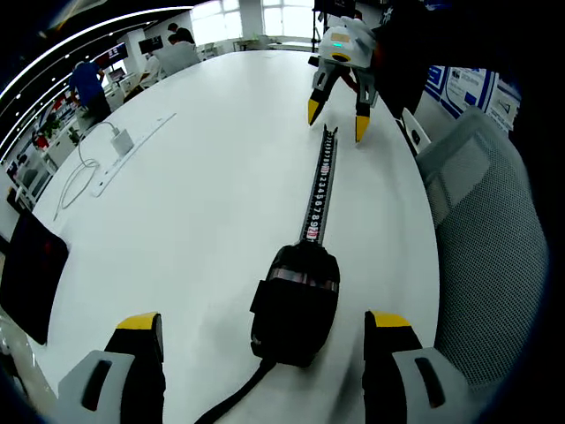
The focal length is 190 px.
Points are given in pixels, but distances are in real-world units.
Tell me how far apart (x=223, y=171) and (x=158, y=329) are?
223 mm

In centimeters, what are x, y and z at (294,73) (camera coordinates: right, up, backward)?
(8.7, 59.2, -56.2)

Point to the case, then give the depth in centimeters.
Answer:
(296, 301), 8.8 centimeters

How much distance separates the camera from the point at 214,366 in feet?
0.436

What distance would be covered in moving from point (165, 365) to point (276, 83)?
0.699 meters

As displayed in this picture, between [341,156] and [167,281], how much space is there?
0.975ft

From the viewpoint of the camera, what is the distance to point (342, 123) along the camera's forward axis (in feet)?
1.097

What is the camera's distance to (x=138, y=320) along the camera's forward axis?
0.072 m

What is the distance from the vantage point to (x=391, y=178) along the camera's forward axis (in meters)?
0.251

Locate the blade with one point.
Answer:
(320,189)

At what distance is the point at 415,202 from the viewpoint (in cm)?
22.7

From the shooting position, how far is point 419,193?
23.7 centimetres

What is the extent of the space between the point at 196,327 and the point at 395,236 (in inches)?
9.79

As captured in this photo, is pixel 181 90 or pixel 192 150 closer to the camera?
pixel 192 150

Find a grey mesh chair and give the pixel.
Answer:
(494, 230)

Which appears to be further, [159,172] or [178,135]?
[178,135]

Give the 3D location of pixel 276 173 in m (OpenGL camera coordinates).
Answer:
(0.006, 0.069, -0.251)

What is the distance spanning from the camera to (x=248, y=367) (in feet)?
0.441

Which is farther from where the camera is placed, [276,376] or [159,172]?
[159,172]

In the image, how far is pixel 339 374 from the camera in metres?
0.127
